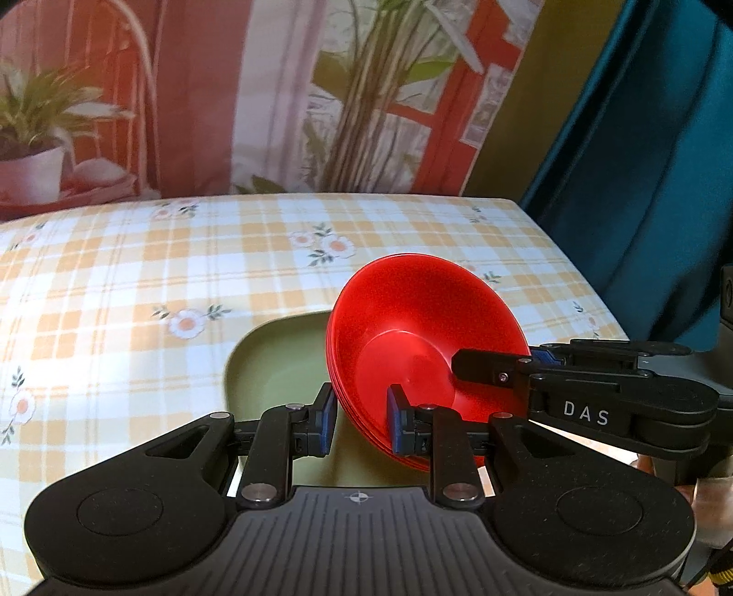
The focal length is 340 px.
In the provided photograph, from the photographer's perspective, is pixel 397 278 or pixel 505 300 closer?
pixel 397 278

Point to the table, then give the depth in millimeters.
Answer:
[138, 275], 273 millimeters

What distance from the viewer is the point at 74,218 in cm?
29.9

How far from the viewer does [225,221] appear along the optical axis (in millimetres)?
351

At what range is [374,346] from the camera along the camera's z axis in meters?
0.20

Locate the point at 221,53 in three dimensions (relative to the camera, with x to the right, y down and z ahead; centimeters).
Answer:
(-16.6, -30.8, 30.2)

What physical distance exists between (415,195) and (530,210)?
38.1 cm

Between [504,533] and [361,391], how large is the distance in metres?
0.14

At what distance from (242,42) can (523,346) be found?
429mm

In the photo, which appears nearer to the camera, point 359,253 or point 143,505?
point 143,505

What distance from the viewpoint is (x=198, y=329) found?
10.13 inches

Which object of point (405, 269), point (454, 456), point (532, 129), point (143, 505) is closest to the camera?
point (143, 505)

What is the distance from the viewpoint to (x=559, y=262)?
0.47 metres

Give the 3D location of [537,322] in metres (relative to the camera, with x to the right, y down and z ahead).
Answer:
(0.210, 0.015, 0.365)

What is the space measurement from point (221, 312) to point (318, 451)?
0.674 feet

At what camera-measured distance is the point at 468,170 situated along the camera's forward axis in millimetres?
543

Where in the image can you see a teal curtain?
(642, 161)

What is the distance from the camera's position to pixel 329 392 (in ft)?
0.43

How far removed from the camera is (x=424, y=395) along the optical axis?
0.19 meters
